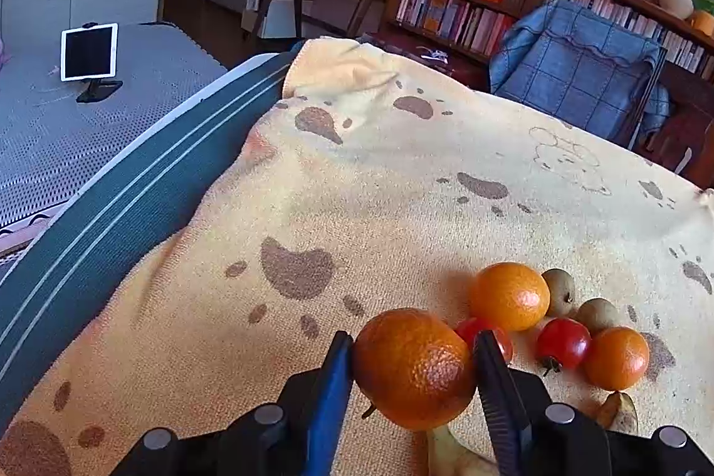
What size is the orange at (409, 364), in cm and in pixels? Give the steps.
Physical span: about 3.8 cm
Edges: (367, 322), (459, 413)
Apparent span = sqrt((459 - 367)^2 + (413 - 322)^2) = 129 px
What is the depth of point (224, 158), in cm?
25.9
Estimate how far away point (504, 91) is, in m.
1.342
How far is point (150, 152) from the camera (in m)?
0.242
